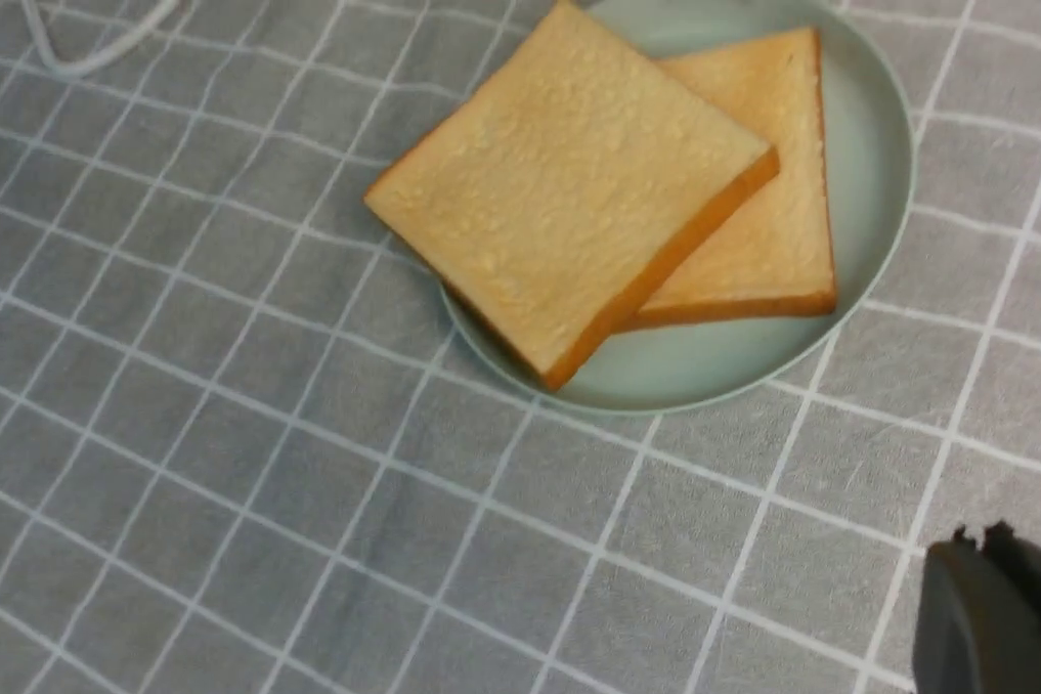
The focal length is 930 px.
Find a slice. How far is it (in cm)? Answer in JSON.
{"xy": [567, 187], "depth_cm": 34.0}
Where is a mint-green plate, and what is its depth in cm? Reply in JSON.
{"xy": [662, 370], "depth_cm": 34.1}
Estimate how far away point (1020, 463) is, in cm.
29.7
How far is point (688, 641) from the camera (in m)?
0.303
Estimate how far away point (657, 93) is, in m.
0.344
